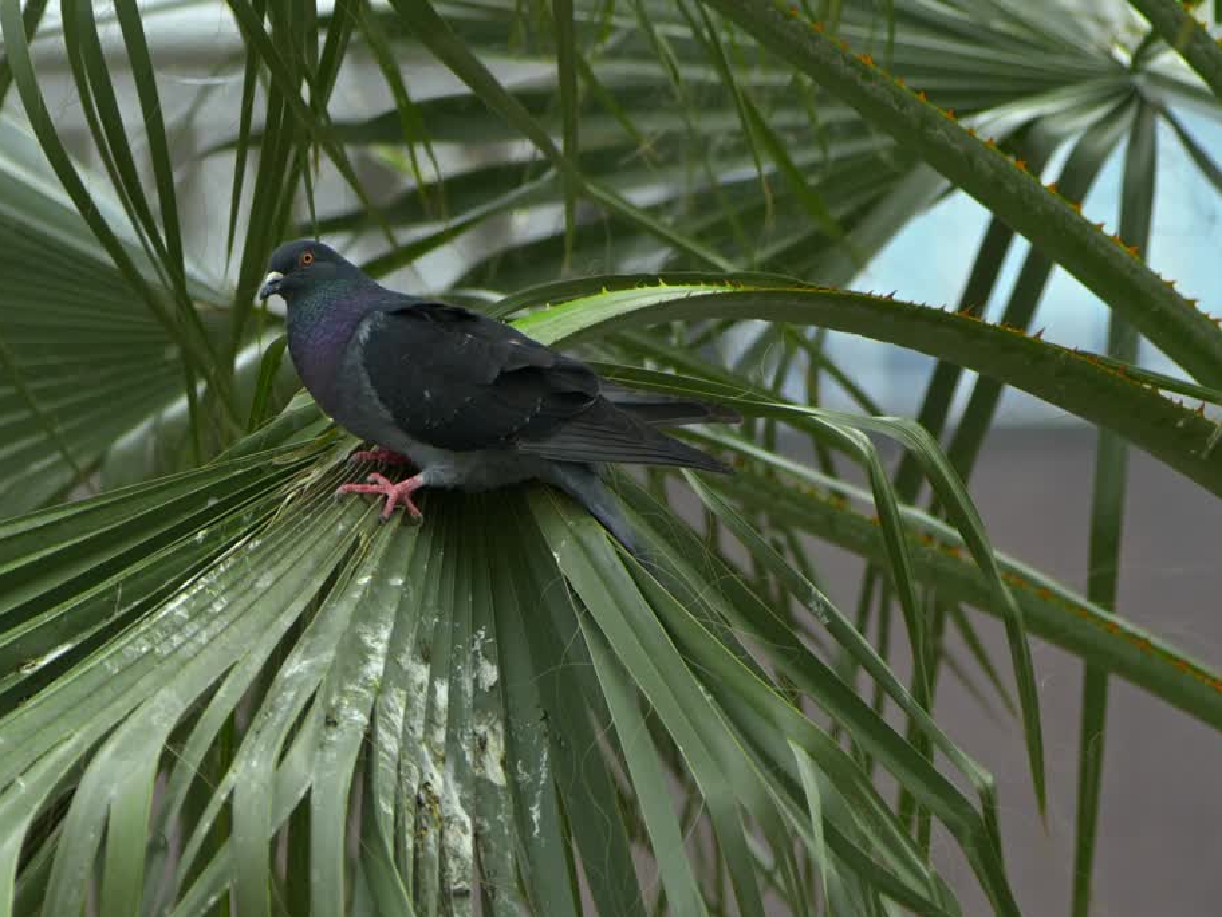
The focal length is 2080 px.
What's your best estimate of how long the pigeon is? Use a full sentence. Taking its longest dimension, the pigeon measures about 1.0 ft.
Teleop here, how wide is the pigeon so I can set the jaws? Use a full sentence. The pigeon is approximately 0.4 ft in width.
Please report the distance between the lens and the pigeon. Use a full sentence. The range from the camera to the pigeon is 4.2 ft.
